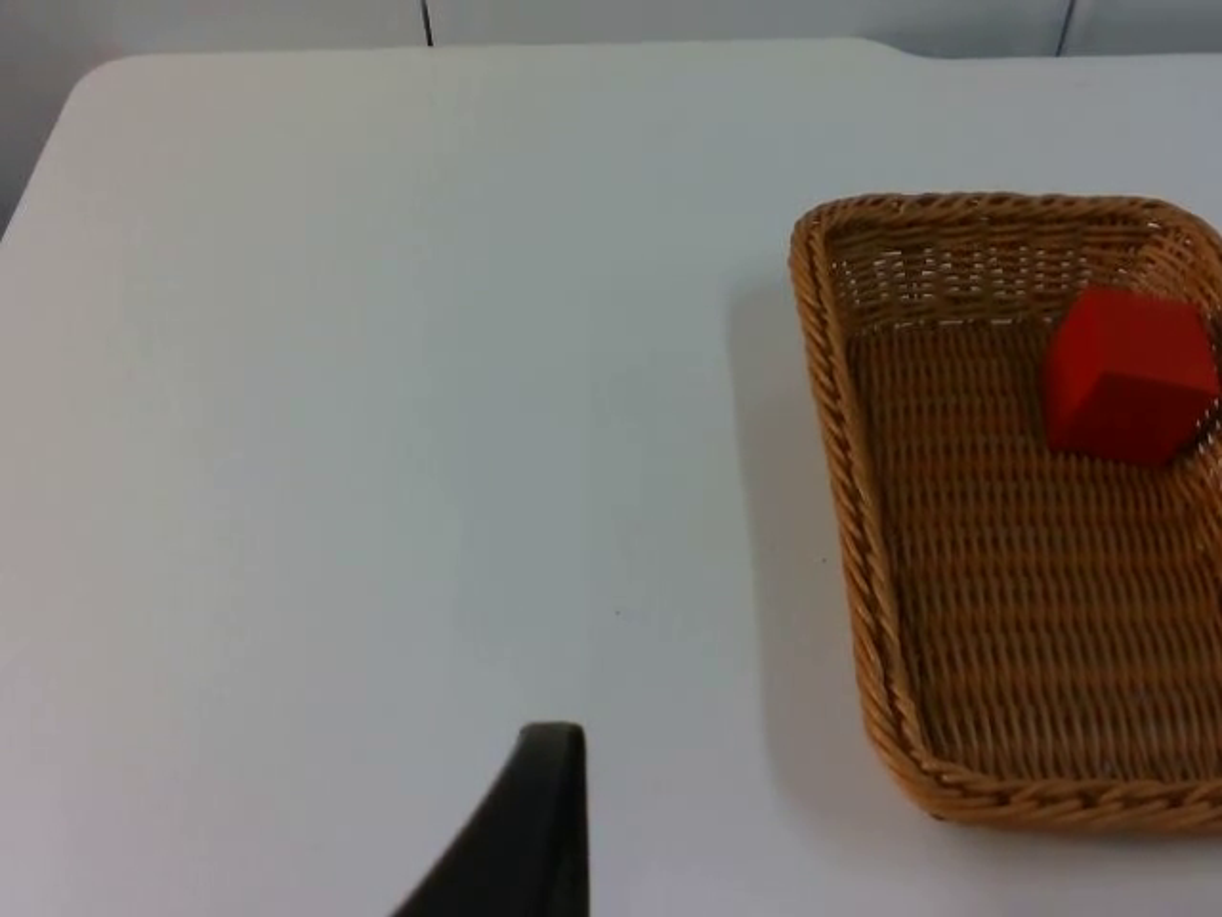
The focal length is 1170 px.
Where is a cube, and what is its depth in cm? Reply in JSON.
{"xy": [1129, 375], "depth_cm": 45.2}
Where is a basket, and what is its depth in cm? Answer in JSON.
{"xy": [846, 480], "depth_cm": 42.1}
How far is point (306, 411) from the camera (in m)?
0.529
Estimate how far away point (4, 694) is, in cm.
43.9
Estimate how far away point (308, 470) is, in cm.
50.7
